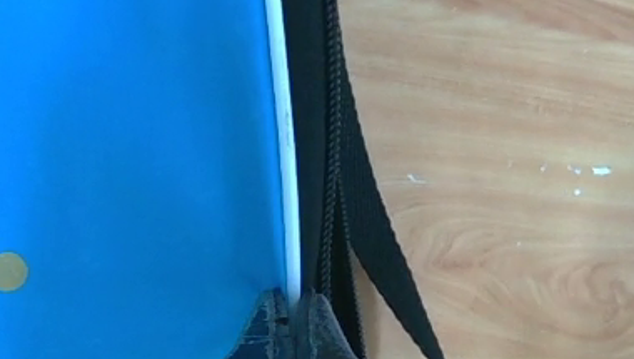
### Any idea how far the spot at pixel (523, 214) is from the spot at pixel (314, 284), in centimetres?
~13.6 centimetres

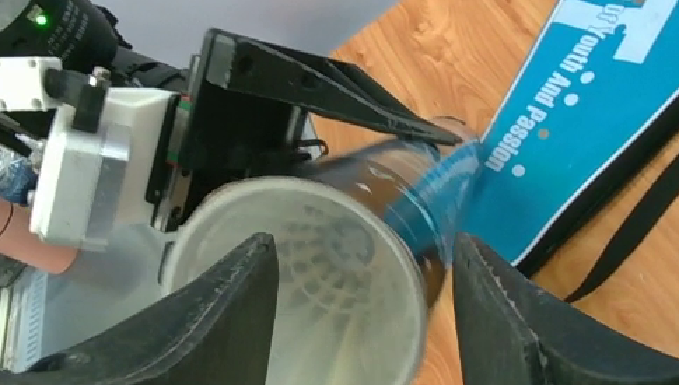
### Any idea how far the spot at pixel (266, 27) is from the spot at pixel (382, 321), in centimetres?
~65.3 centimetres

